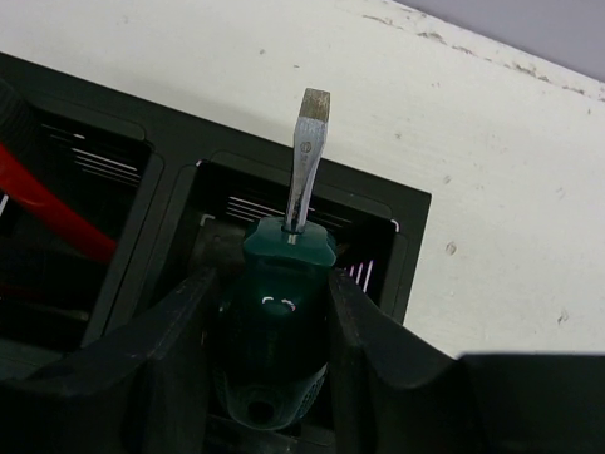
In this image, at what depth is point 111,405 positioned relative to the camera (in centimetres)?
6.1

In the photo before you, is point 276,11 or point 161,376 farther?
point 276,11

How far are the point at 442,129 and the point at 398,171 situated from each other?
0.045m

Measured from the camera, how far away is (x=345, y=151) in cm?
32.0

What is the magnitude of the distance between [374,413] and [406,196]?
12.8 cm

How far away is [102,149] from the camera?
7.05 inches

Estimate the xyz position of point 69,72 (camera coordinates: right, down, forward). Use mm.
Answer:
(-143, -95, 294)

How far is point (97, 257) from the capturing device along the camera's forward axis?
20.9 centimetres

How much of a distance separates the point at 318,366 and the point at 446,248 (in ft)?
0.695

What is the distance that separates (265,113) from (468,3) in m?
0.159

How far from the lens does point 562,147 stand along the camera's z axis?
352 millimetres

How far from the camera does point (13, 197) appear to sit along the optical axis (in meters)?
0.176

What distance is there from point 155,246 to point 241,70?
187 mm

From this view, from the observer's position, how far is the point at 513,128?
34.7 centimetres

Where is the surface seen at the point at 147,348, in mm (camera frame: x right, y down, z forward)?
(-27, 21, 86)

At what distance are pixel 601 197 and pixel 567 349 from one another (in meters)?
0.111

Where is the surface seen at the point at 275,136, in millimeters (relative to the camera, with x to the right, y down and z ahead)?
(-17, -58, 312)

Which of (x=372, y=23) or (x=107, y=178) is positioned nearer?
(x=107, y=178)

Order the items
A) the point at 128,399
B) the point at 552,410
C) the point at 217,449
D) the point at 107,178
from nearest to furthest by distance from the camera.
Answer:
the point at 552,410
the point at 128,399
the point at 217,449
the point at 107,178

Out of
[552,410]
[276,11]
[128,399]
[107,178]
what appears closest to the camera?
[552,410]

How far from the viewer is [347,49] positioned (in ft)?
1.090

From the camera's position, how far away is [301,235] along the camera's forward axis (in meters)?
0.137

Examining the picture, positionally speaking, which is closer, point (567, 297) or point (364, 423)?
point (364, 423)
